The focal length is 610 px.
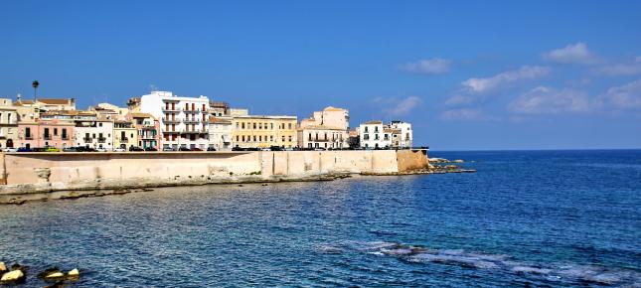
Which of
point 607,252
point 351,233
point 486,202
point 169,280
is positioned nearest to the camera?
point 169,280

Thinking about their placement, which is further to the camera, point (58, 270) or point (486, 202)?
point (486, 202)

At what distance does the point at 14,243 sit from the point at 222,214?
58.1ft

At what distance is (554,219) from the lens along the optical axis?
50656 mm

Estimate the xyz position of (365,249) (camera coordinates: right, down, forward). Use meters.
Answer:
(2.74, 6.48, 37.09)

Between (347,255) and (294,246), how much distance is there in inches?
168

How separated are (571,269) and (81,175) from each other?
60.2 meters

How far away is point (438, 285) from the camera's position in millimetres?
29109

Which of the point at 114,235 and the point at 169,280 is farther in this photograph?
the point at 114,235

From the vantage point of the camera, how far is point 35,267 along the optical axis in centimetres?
3266

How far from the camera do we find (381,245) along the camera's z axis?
1511 inches

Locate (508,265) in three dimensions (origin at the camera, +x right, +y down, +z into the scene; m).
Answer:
(10.13, 6.56, 32.66)

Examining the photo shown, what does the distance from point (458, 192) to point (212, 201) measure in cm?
3181

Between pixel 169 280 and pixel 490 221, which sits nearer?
pixel 169 280

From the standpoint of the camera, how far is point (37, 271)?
31797mm

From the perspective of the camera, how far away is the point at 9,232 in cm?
4288

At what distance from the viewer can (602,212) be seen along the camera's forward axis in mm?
55656

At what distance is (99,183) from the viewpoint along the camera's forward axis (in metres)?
74.9

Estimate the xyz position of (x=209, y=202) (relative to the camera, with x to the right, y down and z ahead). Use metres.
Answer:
(-11.35, 5.93, 61.75)

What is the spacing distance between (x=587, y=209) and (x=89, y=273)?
46322 mm

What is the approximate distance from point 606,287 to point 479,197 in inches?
1683

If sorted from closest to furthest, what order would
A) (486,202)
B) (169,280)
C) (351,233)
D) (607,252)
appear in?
1. (169,280)
2. (607,252)
3. (351,233)
4. (486,202)

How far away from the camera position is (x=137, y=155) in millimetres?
79000
